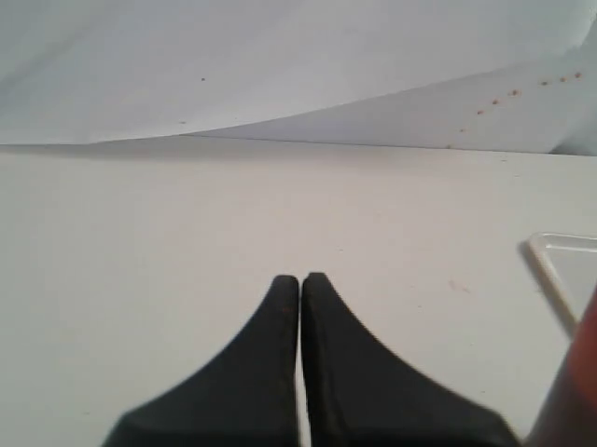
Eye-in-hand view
The camera is separated from the spot at column 243, row 256 by 43.9 cm.
The real-world distance between the tray near column 560, row 270 and the spot at column 269, row 19 is approximately 40.6 cm.
distance from the spot at column 50, row 425 to the spot at column 51, row 417 is roughly 0.5 cm
Looking through the camera, the spot at column 339, row 306 is about 10.1 cm away.
The tray near column 560, row 270 and the spot at column 50, row 425 differ in depth, and the closer of them is the spot at column 50, row 425.
